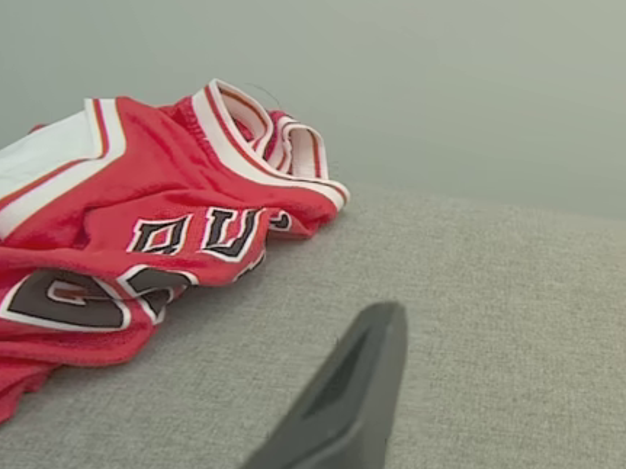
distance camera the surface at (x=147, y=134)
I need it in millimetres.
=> It's 437 mm away.
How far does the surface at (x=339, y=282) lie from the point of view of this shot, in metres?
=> Close to 0.359 m.
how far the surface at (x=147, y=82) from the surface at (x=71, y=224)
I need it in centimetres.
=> The distance is about 49.5 cm.
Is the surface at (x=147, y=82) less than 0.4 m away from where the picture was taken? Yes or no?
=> no
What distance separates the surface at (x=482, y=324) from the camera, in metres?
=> 0.325 m.
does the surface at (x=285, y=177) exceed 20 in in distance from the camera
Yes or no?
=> no
